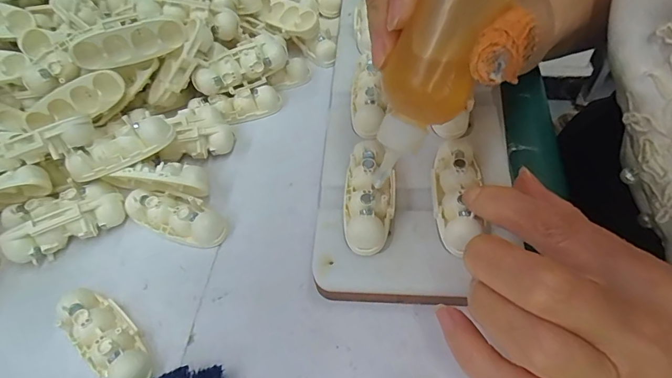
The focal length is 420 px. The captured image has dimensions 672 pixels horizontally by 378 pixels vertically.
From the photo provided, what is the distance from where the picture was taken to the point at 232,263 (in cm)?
22.5

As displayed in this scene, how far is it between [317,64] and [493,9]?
17.6 centimetres

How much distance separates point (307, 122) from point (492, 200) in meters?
0.144

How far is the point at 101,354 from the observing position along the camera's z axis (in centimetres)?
18.9

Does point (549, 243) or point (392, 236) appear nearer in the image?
point (549, 243)

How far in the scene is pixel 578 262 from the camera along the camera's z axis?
0.491 feet

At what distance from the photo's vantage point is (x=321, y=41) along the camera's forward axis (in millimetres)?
310

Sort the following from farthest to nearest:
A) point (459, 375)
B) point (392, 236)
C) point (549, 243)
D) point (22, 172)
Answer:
point (22, 172)
point (392, 236)
point (459, 375)
point (549, 243)

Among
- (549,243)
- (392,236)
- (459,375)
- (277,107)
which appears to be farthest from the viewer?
(277,107)

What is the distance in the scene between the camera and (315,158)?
262 mm

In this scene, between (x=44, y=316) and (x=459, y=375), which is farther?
(x=44, y=316)

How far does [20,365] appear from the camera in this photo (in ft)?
0.667

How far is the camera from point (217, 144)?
10.30 inches

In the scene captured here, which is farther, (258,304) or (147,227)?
(147,227)

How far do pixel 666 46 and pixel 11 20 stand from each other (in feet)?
1.279

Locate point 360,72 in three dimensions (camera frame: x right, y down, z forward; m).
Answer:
(0.015, -0.072, 0.259)

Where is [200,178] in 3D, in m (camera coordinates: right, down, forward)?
(-0.077, -0.006, 0.238)

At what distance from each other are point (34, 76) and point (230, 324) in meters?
0.192

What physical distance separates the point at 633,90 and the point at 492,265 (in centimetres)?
16.6

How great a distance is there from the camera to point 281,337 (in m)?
0.200

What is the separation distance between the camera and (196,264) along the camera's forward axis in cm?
22.6

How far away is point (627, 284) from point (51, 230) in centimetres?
26.2

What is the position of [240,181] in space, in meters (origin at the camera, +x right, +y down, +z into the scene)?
(-0.059, -0.004, 0.258)
